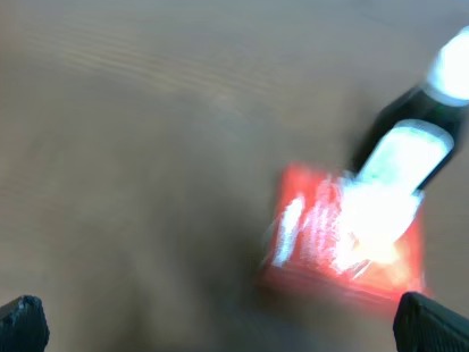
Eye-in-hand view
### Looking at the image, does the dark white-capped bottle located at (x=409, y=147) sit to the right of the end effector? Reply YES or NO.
YES

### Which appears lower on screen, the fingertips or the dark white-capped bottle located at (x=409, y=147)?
the fingertips

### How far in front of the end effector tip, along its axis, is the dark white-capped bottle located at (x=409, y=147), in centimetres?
14.2 cm

